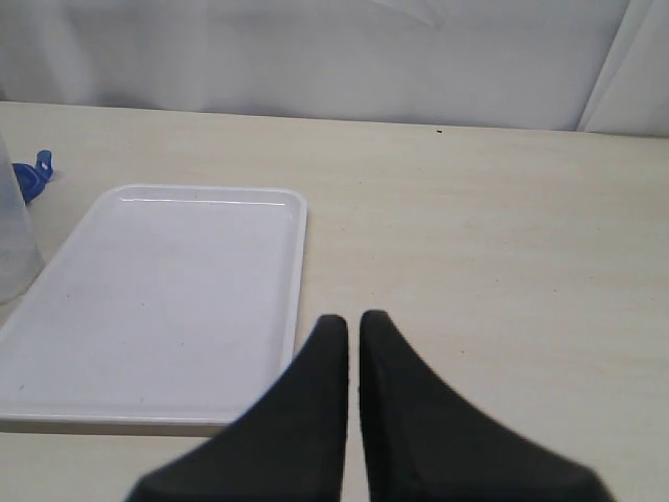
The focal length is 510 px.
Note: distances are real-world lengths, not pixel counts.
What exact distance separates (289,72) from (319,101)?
0.180ft

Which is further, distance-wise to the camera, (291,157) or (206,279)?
(291,157)

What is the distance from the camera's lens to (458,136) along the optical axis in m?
0.664

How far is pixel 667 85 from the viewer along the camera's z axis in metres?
0.619

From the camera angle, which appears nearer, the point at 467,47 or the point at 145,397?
the point at 145,397

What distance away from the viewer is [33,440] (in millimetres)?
305

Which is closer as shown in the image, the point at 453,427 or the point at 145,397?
the point at 453,427

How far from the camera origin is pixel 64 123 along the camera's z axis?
26.55 inches

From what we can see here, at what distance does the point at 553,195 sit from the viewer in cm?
54.8

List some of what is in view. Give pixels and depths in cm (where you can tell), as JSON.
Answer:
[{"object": "container", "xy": [13, 231]}, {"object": "tray", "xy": [158, 303], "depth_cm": 40.0}, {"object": "lid", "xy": [37, 173], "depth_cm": 54.1}]

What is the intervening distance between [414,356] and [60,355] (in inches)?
13.31

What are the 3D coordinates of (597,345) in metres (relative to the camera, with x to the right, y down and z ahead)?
(0.190, 0.083, 0.375)

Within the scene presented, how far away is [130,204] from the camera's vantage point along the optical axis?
1.685 feet

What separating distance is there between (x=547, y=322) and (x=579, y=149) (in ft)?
1.083

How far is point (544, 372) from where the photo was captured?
0.353 metres

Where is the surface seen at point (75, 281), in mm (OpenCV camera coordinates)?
(-207, 42, 418)

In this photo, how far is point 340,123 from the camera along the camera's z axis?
2.273 feet

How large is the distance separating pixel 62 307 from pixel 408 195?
0.334 m
